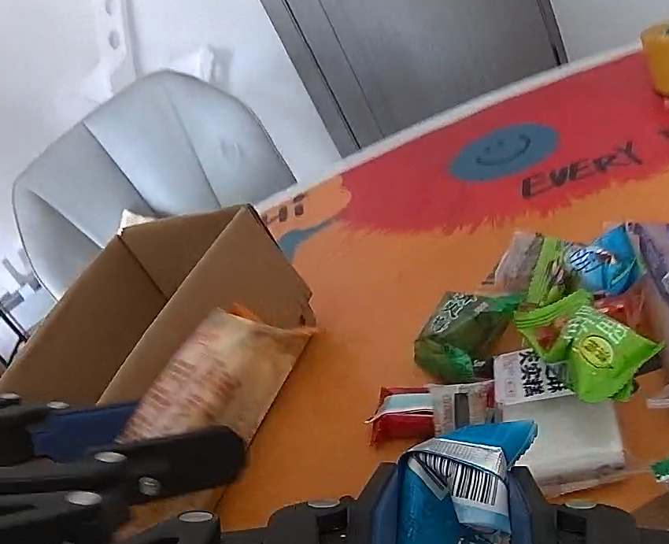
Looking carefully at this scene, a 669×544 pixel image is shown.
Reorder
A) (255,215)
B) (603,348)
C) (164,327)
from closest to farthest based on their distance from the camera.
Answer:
1. (603,348)
2. (164,327)
3. (255,215)

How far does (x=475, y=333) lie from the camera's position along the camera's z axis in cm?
28.5

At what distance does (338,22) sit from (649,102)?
62.37 inches

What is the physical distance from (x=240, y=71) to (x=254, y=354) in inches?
73.78

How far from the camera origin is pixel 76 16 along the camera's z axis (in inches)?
68.50

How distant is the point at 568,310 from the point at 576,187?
0.601ft

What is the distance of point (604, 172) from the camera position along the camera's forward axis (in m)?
0.383

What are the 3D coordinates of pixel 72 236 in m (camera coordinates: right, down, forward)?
(-0.450, -0.069, 0.936)

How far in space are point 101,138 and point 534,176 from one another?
2.775ft

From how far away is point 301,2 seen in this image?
1795 millimetres

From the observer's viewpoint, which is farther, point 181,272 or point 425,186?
point 425,186

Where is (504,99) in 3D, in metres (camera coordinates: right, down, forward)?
(0.165, -0.178, 0.563)

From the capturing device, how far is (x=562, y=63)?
190.9 centimetres

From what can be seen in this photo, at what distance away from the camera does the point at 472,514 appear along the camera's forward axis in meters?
0.118

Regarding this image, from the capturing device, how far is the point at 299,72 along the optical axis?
1924 mm

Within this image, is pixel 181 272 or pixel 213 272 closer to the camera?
pixel 213 272

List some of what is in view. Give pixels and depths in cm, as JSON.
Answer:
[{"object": "grey chair", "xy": [160, 149], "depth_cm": 102.4}, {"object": "box", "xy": [183, 290], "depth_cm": 30.4}, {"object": "blue snack packet", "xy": [443, 503], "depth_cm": 12.4}]

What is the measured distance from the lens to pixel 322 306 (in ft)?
1.371
